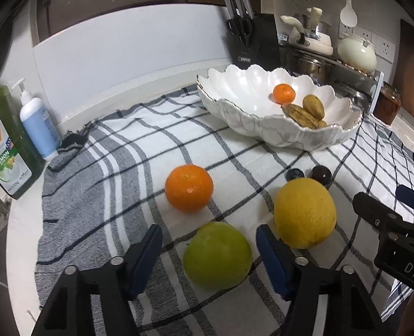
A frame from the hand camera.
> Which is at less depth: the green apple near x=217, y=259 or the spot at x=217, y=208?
The green apple near x=217, y=259 is closer to the camera.
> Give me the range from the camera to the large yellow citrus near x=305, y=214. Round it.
Roughly 4 inches.
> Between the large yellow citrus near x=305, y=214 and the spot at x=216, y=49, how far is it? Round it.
It comes to 20 inches.
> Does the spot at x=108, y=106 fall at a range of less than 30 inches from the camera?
Yes
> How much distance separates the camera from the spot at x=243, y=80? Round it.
About 13 inches.
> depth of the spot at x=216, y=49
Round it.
Depth: 17 inches.
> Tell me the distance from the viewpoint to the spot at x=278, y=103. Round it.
Around 13 inches.
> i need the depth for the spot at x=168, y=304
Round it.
Maybe 4 inches.
